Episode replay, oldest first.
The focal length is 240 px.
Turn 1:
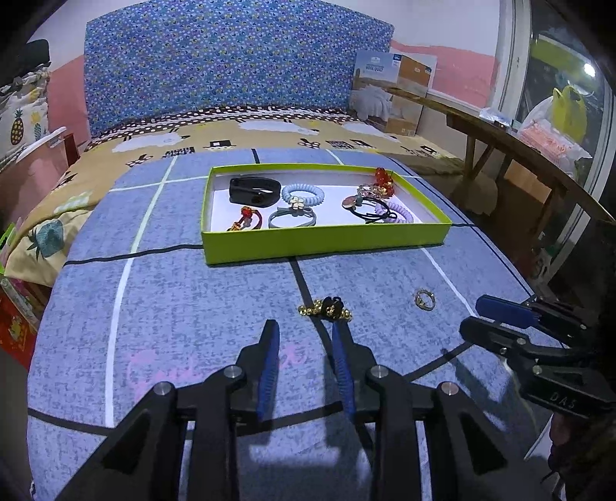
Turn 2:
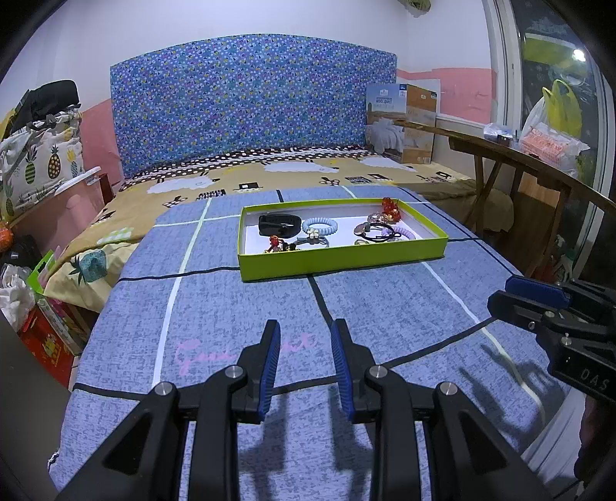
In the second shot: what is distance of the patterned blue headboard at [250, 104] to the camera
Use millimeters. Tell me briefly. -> Estimated at 1180 millimeters.
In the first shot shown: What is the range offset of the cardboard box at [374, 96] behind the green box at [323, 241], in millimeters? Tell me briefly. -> 898 millimeters more distance.
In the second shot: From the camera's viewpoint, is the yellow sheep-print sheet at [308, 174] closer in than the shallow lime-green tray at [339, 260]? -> no
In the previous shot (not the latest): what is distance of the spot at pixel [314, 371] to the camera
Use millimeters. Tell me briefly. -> 140 millimeters.
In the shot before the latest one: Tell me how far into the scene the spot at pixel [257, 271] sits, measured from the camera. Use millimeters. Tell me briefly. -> Maybe 197 millimeters.
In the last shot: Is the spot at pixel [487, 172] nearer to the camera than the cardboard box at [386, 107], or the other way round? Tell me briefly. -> Should be the spot at pixel [487, 172].
